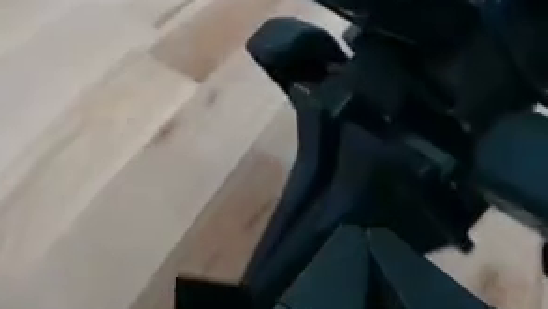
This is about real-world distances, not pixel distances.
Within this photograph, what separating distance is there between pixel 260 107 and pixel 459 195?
185mm

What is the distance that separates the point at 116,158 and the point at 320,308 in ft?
0.808

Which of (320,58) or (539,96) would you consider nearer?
(539,96)

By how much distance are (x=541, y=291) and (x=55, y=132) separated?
274 millimetres

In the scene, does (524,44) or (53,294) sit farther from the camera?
(53,294)

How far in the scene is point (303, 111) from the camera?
222mm

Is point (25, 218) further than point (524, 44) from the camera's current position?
Yes

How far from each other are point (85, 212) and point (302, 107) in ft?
0.389

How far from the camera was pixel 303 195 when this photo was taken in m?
0.213

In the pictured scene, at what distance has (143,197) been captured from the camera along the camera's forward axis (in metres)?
0.294

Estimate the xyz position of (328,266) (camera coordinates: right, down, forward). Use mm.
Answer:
(8, 16, 86)

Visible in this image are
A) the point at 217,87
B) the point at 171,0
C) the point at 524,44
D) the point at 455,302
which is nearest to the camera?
the point at 455,302

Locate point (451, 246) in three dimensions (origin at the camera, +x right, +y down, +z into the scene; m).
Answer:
(0.060, 0.031, 0.199)

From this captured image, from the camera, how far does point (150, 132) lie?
12.62 inches

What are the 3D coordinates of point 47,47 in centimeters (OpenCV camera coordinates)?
(-12.2, -5.8, 33.6)

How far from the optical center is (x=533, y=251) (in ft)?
1.149

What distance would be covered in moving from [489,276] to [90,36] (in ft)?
0.857

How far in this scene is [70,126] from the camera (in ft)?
1.010

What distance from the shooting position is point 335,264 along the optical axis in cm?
8.7

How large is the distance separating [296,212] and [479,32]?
8.6cm

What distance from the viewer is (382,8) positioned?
0.573 feet

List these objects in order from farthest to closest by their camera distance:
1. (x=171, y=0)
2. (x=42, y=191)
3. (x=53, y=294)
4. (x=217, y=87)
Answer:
(x=171, y=0) > (x=217, y=87) > (x=42, y=191) > (x=53, y=294)

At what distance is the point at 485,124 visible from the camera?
18.9 centimetres
